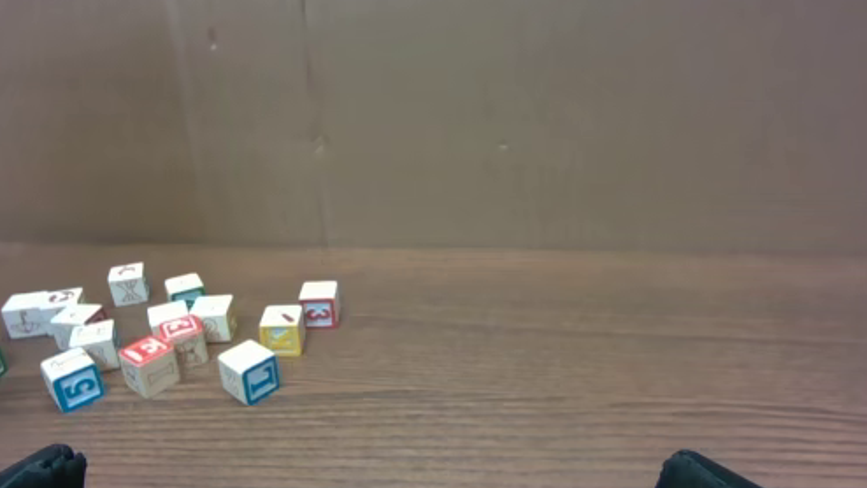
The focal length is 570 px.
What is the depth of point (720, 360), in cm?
42.1
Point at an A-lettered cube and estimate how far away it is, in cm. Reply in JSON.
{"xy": [72, 380], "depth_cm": 40.2}
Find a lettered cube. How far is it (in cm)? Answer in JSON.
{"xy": [283, 323], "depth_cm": 44.2}
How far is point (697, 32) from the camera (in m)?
0.50
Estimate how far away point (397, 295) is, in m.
0.54
